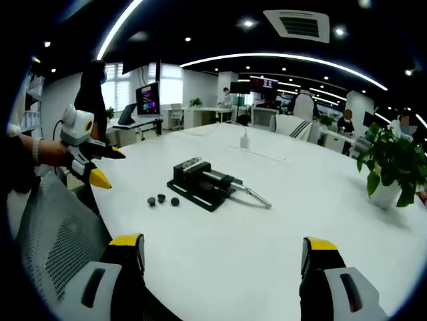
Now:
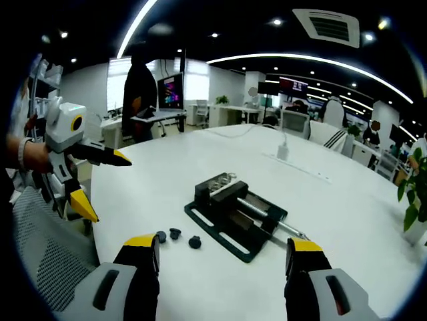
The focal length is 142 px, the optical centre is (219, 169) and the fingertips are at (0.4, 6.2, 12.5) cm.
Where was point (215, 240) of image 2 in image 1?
[189, 200]
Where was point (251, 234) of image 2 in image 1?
[214, 193]
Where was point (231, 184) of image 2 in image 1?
[198, 163]
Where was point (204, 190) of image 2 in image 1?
[179, 169]
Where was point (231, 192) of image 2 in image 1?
[198, 168]
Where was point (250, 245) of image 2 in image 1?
[213, 200]
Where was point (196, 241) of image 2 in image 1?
[176, 200]
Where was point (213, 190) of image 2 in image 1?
[185, 168]
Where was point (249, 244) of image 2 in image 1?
[213, 200]
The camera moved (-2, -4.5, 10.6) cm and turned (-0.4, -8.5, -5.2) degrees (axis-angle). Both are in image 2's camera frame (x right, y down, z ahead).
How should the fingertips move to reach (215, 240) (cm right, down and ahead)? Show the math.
Same point in image 1: (189, 200)
Lens distortion: too large to triangulate
Depth by eye ~ 19.0 cm
Right of the camera ~ -0.7 cm
Down from the camera ~ 10.4 cm
Offset = (right, down, depth) - fingertips = (-0.7, 10.4, 19.0) - (0.4, 6.2, 12.5) = (-1.1, 4.2, 6.5) cm
Is that point where the fingertips would close? no
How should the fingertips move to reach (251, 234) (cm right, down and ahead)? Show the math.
Same point in image 1: (214, 193)
Lens distortion: too large to triangulate
Depth by eye ~ 17.7 cm
Right of the camera ~ 4.4 cm
Down from the camera ~ 8.9 cm
Offset = (right, down, depth) - fingertips = (4.4, 8.9, 17.7) - (0.4, 6.2, 12.5) = (4.0, 2.7, 5.2) cm
Is that point where the fingertips would close? no
